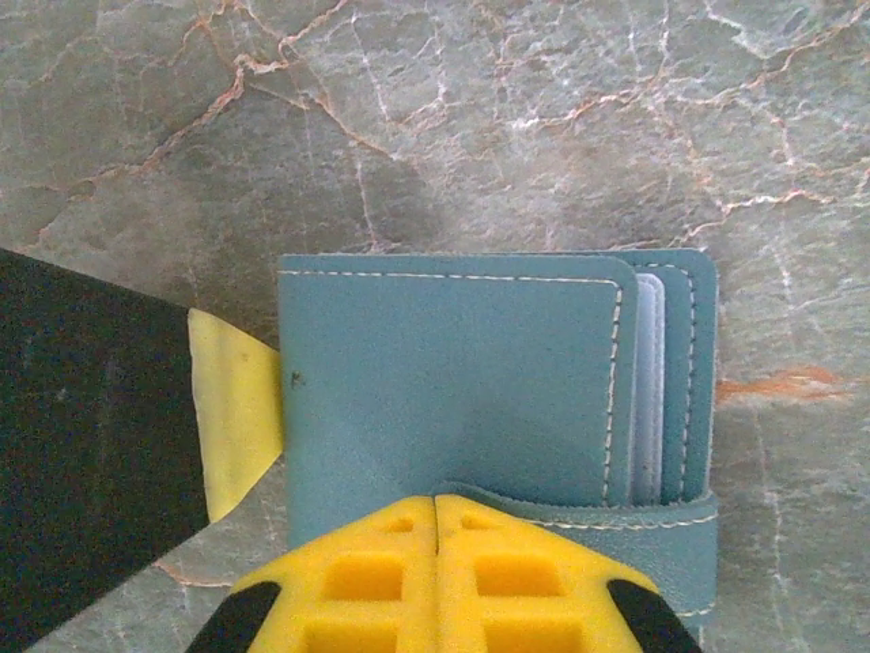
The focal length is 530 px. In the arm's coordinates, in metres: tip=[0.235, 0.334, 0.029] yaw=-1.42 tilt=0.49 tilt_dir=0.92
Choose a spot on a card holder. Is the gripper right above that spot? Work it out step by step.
Card holder: pixel (449, 393)
Where the gripper would land: (469, 486)
Error right in the image ~ 0.000 m
Error up in the image ~ 0.022 m
Image right, in the arm's axes = (cos(yaw), sin(yaw)) = (cos(-1.42), sin(-1.42)) = (0.150, -0.989)
Image up, in the arm's axes = (-sin(yaw), cos(yaw)) = (0.989, 0.150)
Move = error right * image right + error up * image up = 0.000 * (0.150, -0.989) + 0.022 * (0.989, 0.150) = (0.022, 0.003) m
New position = tip + move = (0.235, 0.334) + (0.022, 0.003) = (0.257, 0.337) m
Distance to move = sqrt(0.022**2 + 0.003**2) = 0.022 m
Lined up (within 0.02 m)? 0.022 >= 0.02, so no
